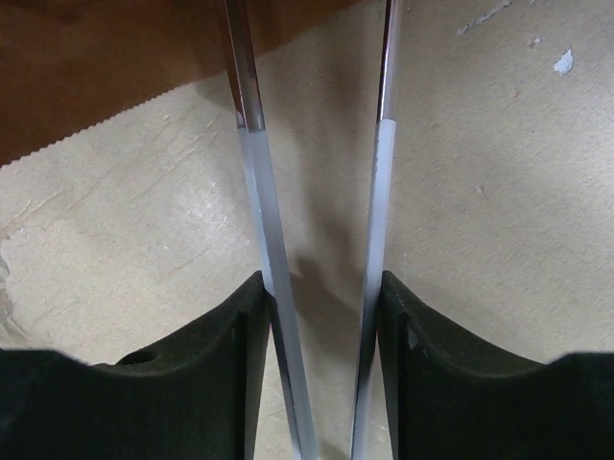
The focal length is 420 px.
<question>Distance from camera to the point at (333, 345): does it exceed 9 inches? Return a boolean.</question>
<answer>false</answer>
<question>How far do you reckon the point at (498, 88) is from the point at (11, 261)?</question>
<answer>8.1 inches</answer>
<question>Give the depth of the point at (248, 391) relative to the camera.</question>
<answer>4.0 inches</answer>
<question>What's the distance to the point at (498, 88) from the camera position?</question>
<answer>5.2 inches</answer>
<question>The point at (11, 261) further away than the point at (375, 394)? Return a boolean.</question>
<answer>true</answer>
<question>Between the point at (268, 311) and the point at (74, 161), which is further from where the shot was taken?</question>
<answer>the point at (74, 161)</answer>
